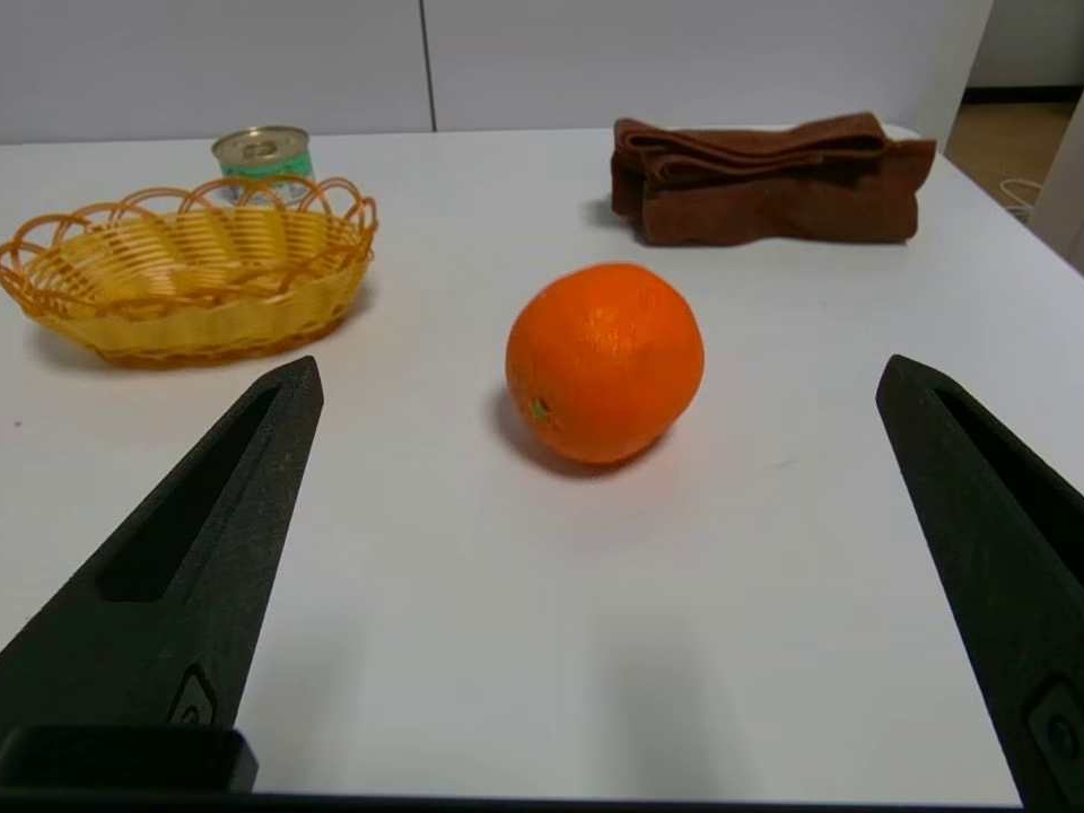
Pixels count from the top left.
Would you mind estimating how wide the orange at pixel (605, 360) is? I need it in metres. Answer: About 0.077 metres across.
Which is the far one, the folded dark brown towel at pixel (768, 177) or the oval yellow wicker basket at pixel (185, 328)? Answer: The folded dark brown towel, by depth.
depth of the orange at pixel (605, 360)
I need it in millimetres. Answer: About 255 millimetres from the camera.
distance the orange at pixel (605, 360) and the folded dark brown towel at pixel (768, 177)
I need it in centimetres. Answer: ~23.3 centimetres
